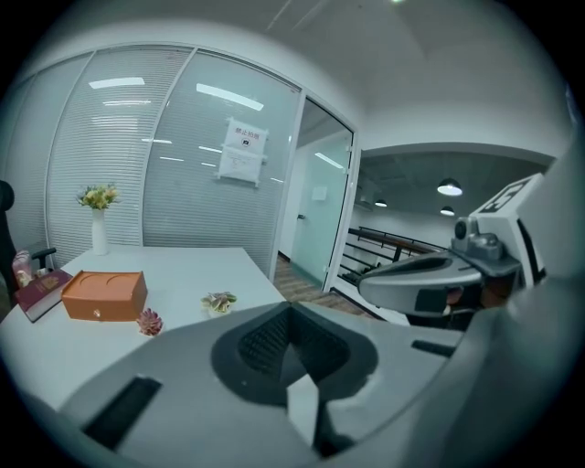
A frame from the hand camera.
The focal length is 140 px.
**Question:** From where the camera stands, is point x=267, y=272 or point x=381, y=300 closer?
**Answer:** point x=381, y=300

**Question:** How far does the camera sit from point x=373, y=281 in centimeters? Digits only.
**Answer:** 10.6

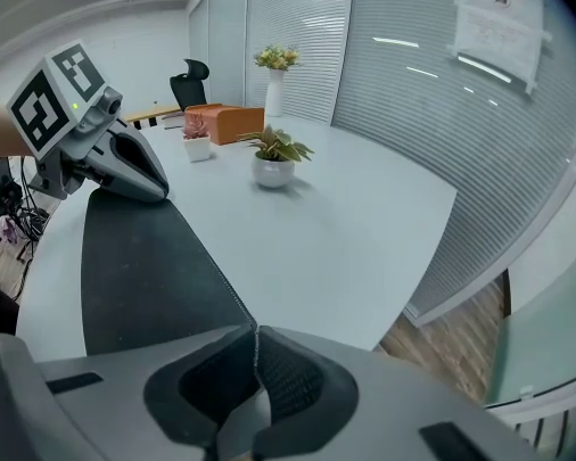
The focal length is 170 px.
**Question:** From where the camera stands, is point x=378, y=260 or point x=380, y=136 closer?
**Answer:** point x=378, y=260

**Question:** How far does the camera sit from point x=241, y=255 in centimeters? Digits only.
**Answer:** 15.1

